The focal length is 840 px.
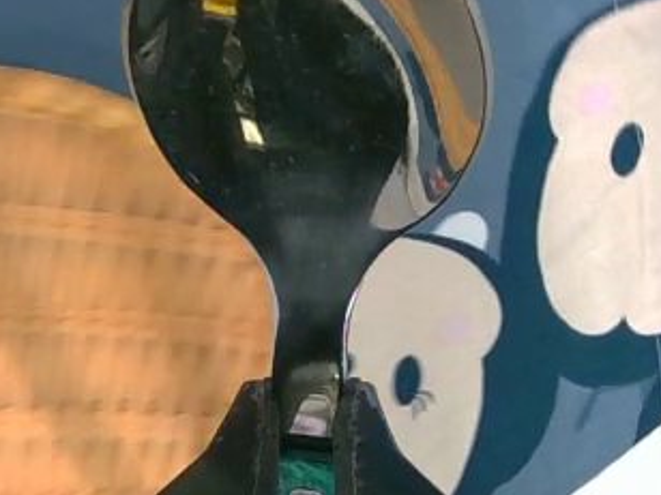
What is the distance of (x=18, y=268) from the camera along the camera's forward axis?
204 mm

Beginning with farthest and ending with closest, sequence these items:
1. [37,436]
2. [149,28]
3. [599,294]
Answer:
[599,294] > [37,436] > [149,28]

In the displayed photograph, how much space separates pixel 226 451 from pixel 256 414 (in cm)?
1.5

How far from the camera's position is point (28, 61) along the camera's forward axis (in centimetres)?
19.9

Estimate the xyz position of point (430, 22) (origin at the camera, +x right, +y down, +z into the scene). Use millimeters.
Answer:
(14, -33, 125)

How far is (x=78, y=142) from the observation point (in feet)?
0.640

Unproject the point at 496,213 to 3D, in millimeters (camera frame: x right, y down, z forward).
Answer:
(56, -11, 288)

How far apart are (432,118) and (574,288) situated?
0.210m

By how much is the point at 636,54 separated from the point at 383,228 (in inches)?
8.24

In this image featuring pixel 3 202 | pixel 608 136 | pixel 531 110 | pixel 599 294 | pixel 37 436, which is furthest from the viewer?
pixel 599 294

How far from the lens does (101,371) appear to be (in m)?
0.223

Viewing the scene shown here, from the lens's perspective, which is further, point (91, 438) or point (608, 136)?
point (608, 136)

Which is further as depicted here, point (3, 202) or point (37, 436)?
point (37, 436)

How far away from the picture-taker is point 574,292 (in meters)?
0.319

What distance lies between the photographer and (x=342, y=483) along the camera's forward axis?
95 mm

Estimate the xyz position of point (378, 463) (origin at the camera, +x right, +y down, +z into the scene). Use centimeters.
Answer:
(0.6, 2.6, 10.1)

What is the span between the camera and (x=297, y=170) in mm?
124

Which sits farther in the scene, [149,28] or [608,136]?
[608,136]

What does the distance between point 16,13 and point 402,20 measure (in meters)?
0.112

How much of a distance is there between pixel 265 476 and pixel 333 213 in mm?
44

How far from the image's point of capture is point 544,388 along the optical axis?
327mm

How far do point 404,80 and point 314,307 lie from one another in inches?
1.43

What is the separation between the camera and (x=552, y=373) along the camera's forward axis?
327 millimetres
